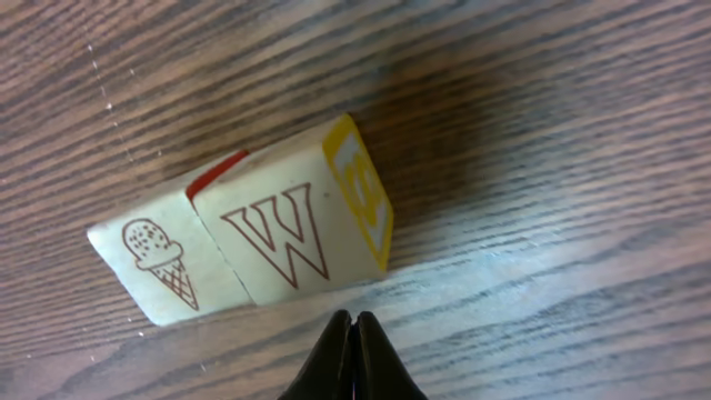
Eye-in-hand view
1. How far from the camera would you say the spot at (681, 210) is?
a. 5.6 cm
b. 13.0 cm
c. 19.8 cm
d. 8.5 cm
d.
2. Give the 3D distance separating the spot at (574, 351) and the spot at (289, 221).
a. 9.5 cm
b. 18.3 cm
a.
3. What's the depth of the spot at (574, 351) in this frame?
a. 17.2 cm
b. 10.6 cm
b.
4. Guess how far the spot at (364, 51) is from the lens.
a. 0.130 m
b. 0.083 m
b.
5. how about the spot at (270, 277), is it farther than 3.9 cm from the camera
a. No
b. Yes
b.
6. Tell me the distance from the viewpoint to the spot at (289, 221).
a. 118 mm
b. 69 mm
b.
